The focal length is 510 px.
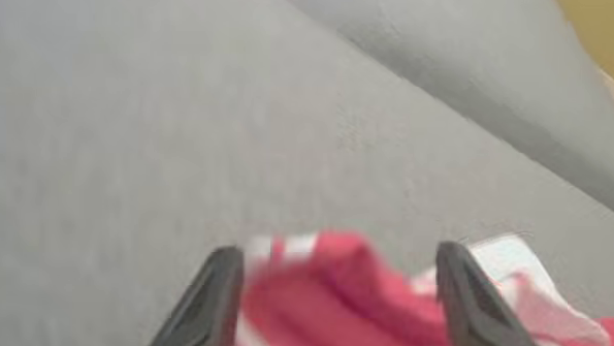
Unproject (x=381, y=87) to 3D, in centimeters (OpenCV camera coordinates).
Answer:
(5.0, -5.7, 34.2)

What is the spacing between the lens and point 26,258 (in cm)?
14.7

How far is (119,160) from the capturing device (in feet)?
0.608

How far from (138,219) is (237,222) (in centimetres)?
3.7

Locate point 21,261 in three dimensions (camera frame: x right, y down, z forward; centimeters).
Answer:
(-8.2, 2.6, 14.6)

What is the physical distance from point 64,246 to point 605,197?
68.6cm

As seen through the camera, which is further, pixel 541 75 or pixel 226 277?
pixel 541 75

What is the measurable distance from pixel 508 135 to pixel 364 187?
0.421 m

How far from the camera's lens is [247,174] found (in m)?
0.213

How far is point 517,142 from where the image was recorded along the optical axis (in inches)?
24.00

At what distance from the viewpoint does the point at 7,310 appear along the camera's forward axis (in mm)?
136

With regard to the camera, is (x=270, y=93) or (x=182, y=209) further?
(x=270, y=93)

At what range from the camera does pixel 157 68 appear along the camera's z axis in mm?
230

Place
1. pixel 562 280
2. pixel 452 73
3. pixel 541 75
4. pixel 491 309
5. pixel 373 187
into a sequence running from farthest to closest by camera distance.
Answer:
pixel 541 75 > pixel 452 73 > pixel 562 280 > pixel 373 187 > pixel 491 309

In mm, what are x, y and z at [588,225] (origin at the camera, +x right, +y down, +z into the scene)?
(218, 40, 374)

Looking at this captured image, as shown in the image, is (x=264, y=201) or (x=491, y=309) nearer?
(x=491, y=309)

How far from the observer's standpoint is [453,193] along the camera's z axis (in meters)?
0.288

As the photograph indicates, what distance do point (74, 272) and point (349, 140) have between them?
15.6cm

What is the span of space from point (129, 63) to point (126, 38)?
1.7 centimetres

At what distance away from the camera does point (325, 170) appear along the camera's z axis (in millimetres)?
240

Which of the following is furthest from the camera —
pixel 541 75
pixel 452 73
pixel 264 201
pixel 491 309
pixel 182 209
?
pixel 541 75

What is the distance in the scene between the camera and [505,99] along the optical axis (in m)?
0.596

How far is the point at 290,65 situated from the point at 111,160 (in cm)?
13.8
